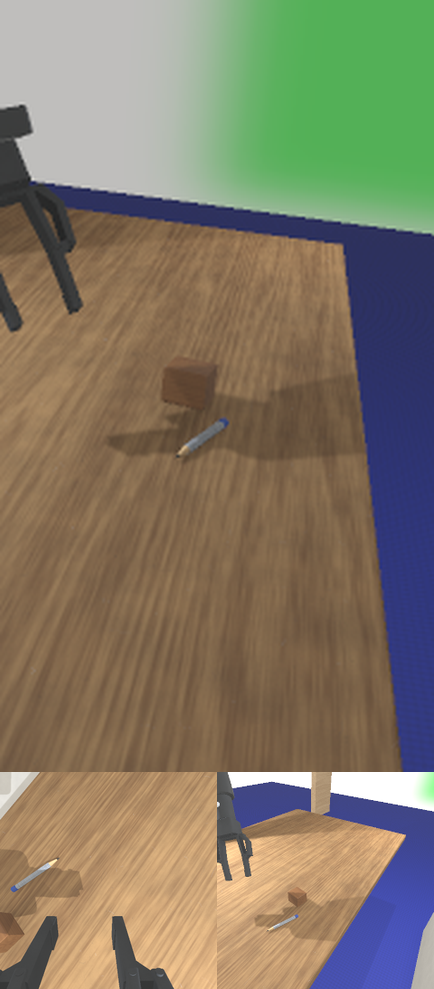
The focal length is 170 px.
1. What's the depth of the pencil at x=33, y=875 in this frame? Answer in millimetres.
284
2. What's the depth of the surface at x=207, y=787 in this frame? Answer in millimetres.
280
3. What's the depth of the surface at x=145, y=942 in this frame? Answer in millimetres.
235
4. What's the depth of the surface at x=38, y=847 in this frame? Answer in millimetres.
308
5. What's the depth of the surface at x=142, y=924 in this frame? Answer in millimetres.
242
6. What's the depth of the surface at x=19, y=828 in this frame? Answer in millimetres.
329
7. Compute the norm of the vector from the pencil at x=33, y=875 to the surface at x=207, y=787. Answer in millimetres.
317
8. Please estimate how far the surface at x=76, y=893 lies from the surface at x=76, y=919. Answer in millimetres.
40
